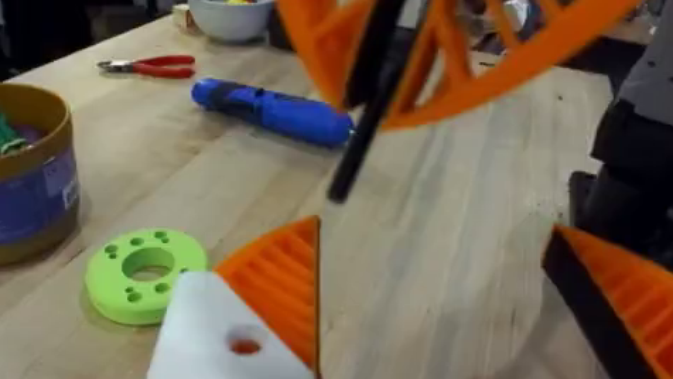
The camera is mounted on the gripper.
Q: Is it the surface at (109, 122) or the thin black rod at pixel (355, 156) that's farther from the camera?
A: The surface at (109, 122).
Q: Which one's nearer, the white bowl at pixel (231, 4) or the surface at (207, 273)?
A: The surface at (207, 273).
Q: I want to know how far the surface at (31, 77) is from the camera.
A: About 679 mm.
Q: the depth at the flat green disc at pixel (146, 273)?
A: About 388 mm.
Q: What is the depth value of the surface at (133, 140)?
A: About 563 mm.
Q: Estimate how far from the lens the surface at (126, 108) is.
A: About 628 mm.
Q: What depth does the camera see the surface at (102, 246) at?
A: About 413 mm.
